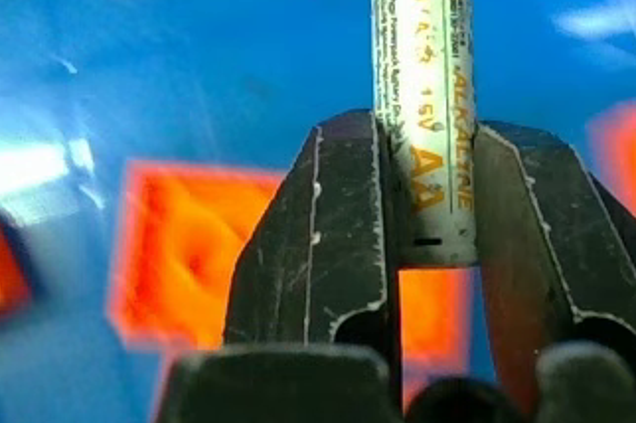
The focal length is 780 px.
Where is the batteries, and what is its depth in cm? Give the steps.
Pixel: (423, 76)
Edge pixels: (374, 88), (473, 86)
Size in pixels = sqrt((473 - 374)^2 + (88 - 86)^2) = 99 px
Physical size: about 1.4 cm
Depth = focal length * physical size / size in pixels = 780 * 1.4 / 99 = 11.0 cm
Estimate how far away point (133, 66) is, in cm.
17.5
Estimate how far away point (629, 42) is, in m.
0.187
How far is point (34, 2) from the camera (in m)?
0.176
